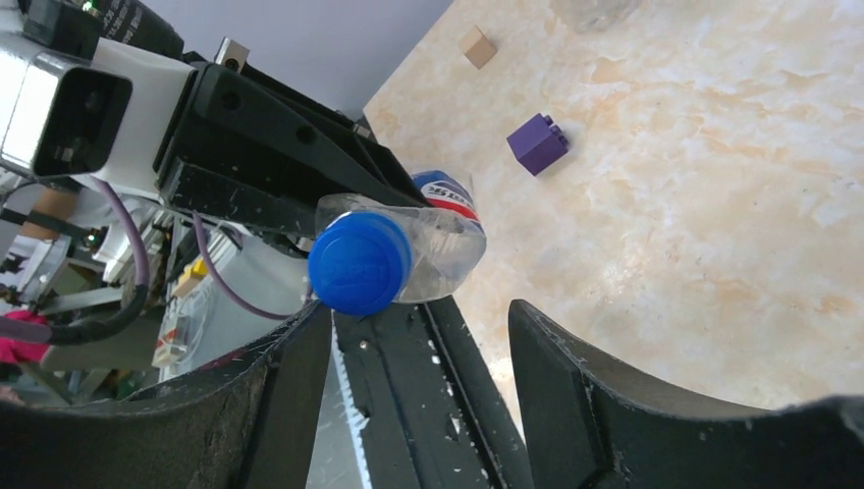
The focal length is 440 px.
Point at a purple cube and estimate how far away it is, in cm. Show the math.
Location: (538, 143)
Edges: (518, 159), (558, 128)
Span in pixels = √((558 − 518)² + (159 − 128)²) = 51 px
Real span ≈ 4.3 cm
Distance from the camera = focal length × real span ÷ span in pixels = 440 × 4.3 ÷ 51 = 37.1 cm
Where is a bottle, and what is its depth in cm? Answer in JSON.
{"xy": [394, 254], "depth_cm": 13.0}
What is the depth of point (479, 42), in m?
0.51
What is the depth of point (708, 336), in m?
0.28
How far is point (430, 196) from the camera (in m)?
0.24
